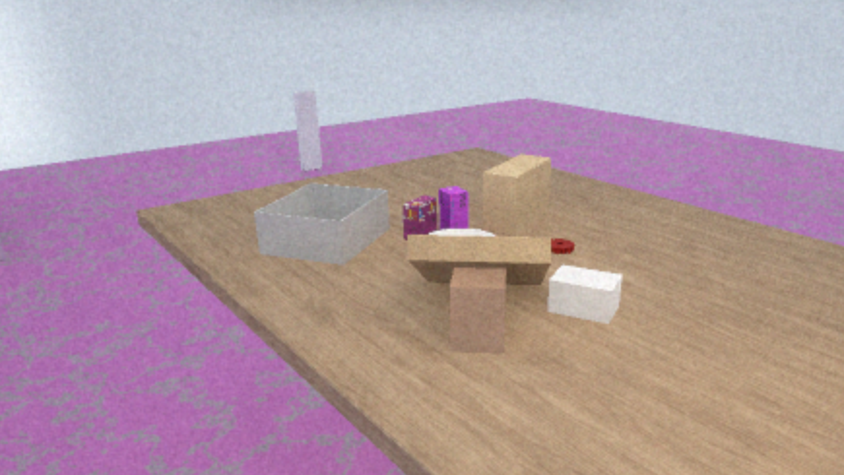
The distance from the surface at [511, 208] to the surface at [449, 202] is 10.5 cm.
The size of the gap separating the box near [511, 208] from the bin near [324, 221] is 15.6 cm.
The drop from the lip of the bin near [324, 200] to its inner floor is 6.5 cm.
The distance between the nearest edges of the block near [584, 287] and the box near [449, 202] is 24.0 cm.
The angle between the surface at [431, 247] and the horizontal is 59°.
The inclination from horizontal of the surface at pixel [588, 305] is 90°.
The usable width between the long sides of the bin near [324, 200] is 13.8 cm.
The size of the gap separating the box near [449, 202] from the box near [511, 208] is 4.3 cm.
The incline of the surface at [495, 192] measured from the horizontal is 90°.
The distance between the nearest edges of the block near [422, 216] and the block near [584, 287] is 28.2 cm.
